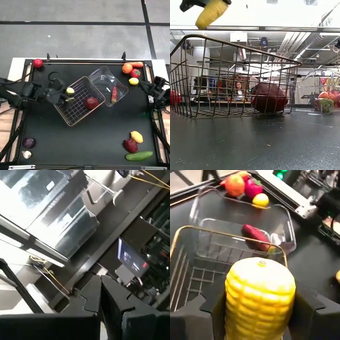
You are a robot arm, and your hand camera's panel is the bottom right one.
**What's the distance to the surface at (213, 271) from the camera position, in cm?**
37.9 centimeters.

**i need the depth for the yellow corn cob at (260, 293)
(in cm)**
7.5 centimeters.

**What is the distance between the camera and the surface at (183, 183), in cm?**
175.4 centimeters.

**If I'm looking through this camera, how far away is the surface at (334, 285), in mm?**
499 millimeters.

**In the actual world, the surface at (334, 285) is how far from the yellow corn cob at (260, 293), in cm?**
49.6 centimeters.

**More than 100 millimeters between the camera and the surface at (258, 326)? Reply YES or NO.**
NO.

